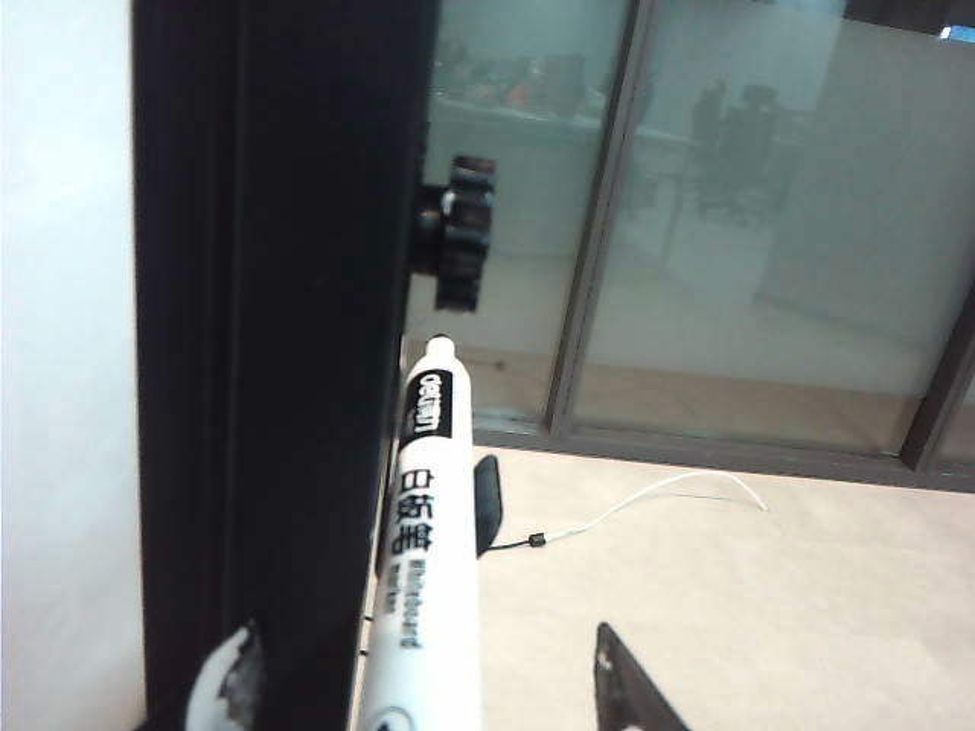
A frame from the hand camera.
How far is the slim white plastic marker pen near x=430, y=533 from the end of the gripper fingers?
1.3 centimeters

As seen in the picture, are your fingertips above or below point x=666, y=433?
below

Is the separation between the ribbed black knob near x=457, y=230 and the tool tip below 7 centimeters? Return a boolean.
true

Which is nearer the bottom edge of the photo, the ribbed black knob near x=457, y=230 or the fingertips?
the fingertips

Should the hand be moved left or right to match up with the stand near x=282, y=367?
left

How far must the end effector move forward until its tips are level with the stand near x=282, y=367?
1.4 centimeters

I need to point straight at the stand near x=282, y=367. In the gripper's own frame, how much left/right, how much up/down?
1.9 centimeters left and 3.4 centimeters up

